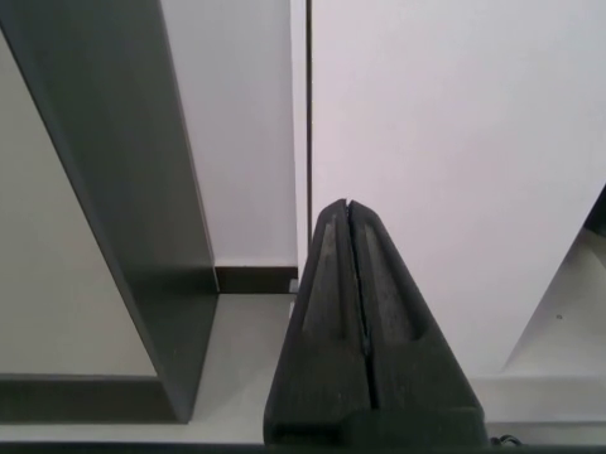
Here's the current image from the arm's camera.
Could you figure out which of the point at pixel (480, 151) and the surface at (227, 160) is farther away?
The surface at (227, 160)
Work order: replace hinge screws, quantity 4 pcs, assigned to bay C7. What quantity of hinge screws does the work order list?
4 pcs
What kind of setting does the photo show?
It shows a plain area with smooth, flat white and grey panels.
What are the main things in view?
Black gripper, white panels, dark grey panel
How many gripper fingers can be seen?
Two
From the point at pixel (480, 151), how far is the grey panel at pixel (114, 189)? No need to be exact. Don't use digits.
Twenty-nine centimetres
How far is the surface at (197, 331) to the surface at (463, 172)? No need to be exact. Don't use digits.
Forty-six centimetres
